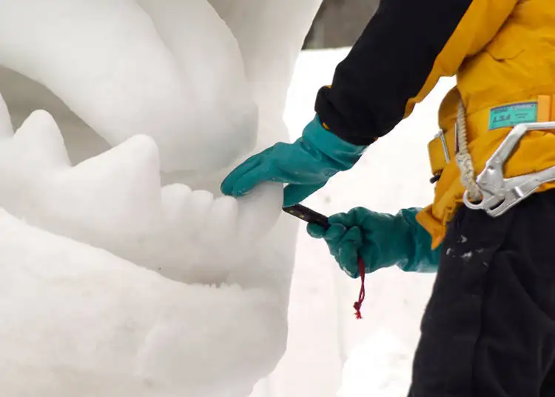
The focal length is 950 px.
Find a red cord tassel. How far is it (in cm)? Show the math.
Position in the image: (362, 289)
Edge pixels: (358, 319), (361, 258)
Apparent size = sqrt((361 - 358)^2 + (319 - 258)^2) = 61 px
Physical size: about 11.3 cm
Distance = focal length * physical size / apparent size = 950 * 11.3 / 61 = 176.0 cm
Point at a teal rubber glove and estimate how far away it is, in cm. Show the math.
Position in the image: (296, 164)
Edge pixels: (220, 188), (365, 147)
Apparent size = sqrt((365 - 220)^2 + (188 - 147)^2) = 151 px
Physical size: about 23.3 cm
Distance = focal length * physical size / apparent size = 950 * 23.3 / 151 = 146.6 cm
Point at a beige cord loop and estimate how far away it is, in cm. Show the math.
Position in the image: (465, 156)
Edge pixels: (459, 102), (472, 199)
Apparent size = sqrt((472 - 459)^2 + (199 - 102)^2) = 98 px
Physical size: about 14.1 cm
Distance = focal length * physical size / apparent size = 950 * 14.1 / 98 = 136.7 cm
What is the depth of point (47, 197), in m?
1.226
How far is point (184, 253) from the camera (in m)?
1.303
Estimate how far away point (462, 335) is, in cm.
129.4
